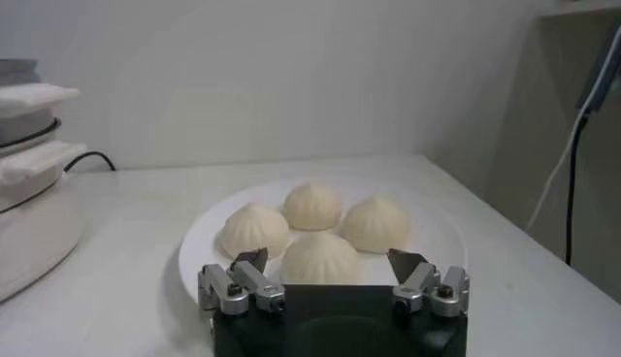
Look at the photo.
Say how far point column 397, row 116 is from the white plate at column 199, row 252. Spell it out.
forty-eight centimetres
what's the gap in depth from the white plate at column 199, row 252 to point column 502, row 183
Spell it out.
thirty-nine centimetres
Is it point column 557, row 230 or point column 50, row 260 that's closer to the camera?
point column 50, row 260
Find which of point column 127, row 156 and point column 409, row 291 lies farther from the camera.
point column 127, row 156
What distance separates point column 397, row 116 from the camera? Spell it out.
sixty-six centimetres
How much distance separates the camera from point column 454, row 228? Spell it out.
thirty-nine centimetres
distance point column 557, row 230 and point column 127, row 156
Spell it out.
ninety-eight centimetres
